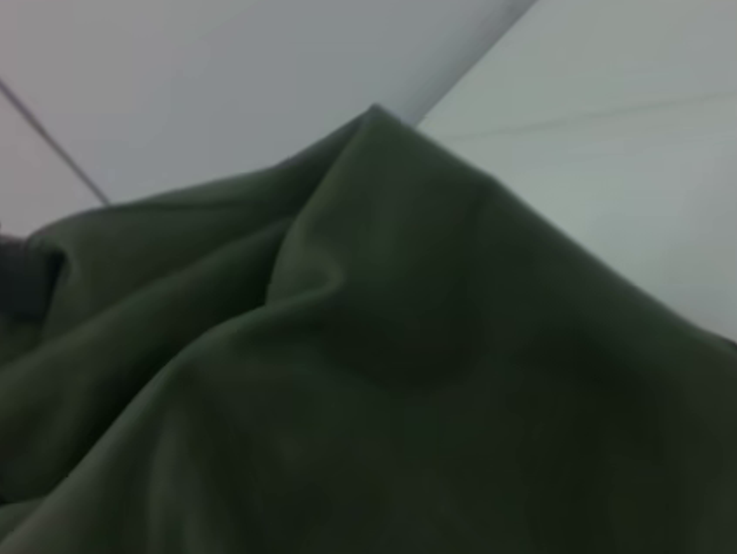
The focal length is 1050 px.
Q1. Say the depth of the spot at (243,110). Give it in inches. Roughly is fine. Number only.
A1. 32

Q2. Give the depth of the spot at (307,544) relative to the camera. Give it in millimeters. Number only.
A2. 333

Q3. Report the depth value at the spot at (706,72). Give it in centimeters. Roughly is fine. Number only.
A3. 58

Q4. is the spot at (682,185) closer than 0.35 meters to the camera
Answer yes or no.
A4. no

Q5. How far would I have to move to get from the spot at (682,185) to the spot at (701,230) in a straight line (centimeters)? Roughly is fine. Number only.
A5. 5

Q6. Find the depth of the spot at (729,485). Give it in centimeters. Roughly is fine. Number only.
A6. 31

